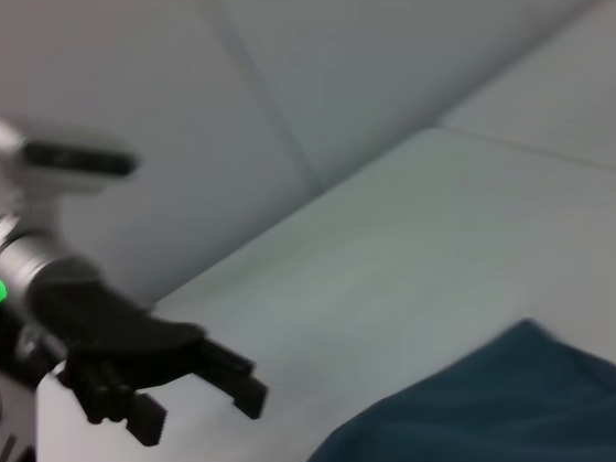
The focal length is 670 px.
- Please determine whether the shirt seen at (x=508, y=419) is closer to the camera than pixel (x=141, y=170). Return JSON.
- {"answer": true}
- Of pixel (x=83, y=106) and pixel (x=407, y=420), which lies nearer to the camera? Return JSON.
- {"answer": "pixel (x=407, y=420)"}
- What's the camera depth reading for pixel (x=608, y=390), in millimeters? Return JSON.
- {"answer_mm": 400}
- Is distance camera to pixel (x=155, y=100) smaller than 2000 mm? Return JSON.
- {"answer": true}
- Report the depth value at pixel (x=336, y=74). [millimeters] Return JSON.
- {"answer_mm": 893}
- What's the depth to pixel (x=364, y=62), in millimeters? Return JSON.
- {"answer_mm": 904}
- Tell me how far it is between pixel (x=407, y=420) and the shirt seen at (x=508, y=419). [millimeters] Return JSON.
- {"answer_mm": 70}
